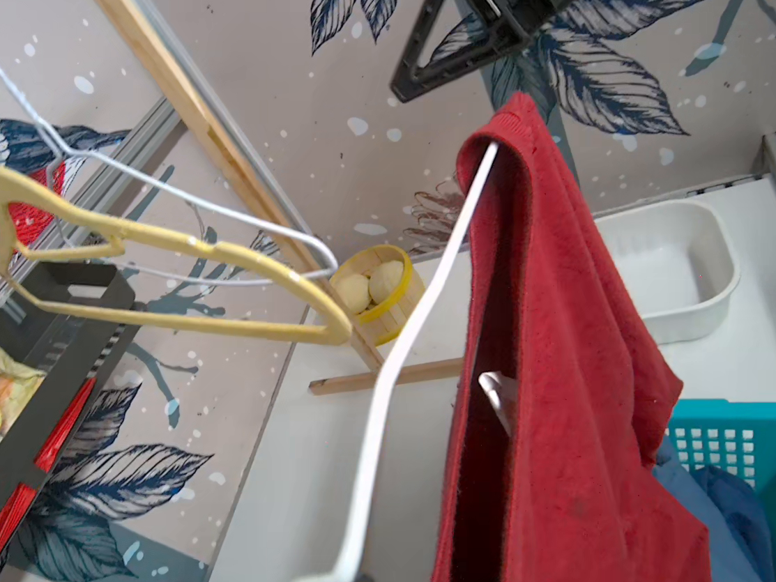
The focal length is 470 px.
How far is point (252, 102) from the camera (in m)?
0.78
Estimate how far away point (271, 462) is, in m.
0.74
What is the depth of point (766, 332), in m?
0.48
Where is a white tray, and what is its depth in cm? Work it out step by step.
Position in the image: (666, 241)
Edge pixels: (649, 205), (711, 331)
Apparent size = sqrt((711 - 649)^2 + (331 - 205)^2) = 140 px
Real size: about 16.6 cm
Depth = focal length * real size / apparent size = 470 * 16.6 / 140 = 55.7 cm
